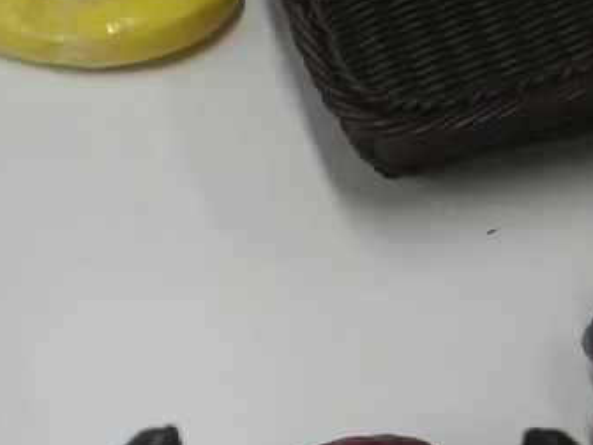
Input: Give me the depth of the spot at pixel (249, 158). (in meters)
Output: 0.453 m
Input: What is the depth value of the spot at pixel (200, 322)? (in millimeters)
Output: 418 mm
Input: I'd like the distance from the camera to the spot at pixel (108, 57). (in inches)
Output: 17.9 in
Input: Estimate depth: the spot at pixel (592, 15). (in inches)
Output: 19.1 in
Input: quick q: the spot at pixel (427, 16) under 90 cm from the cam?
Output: yes
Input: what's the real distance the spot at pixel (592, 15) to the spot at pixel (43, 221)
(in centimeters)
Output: 31.6 cm
